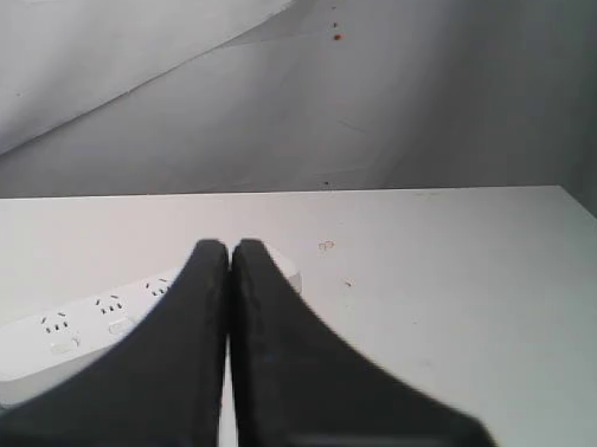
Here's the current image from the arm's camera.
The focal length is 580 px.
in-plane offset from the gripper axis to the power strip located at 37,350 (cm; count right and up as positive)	(-12.9, -20.5)
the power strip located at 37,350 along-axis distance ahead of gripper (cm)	23.8
